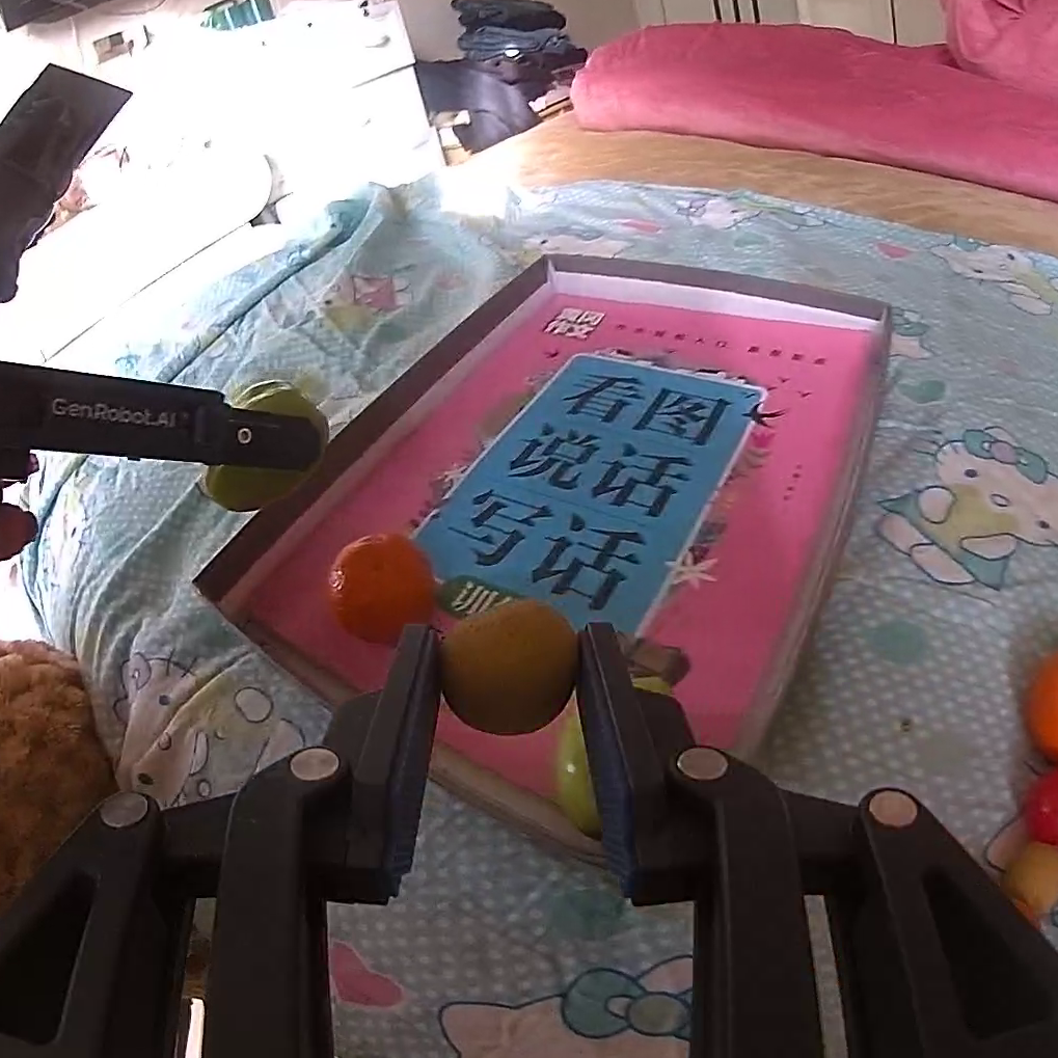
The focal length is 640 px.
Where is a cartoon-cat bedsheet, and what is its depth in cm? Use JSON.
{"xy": [1038, 428], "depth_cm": 24.9}
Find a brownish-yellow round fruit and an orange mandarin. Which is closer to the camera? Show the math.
Brownish-yellow round fruit: pixel (509, 667), depth ≈ 10.6 cm
Orange mandarin: pixel (381, 589), depth ≈ 22.4 cm
Comparison: 10.6 < 22.4
Answer: brownish-yellow round fruit
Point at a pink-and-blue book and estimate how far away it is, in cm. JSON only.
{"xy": [623, 480], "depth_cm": 27.9}
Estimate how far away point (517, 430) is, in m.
0.321
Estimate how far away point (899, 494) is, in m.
0.244
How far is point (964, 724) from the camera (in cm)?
16.7
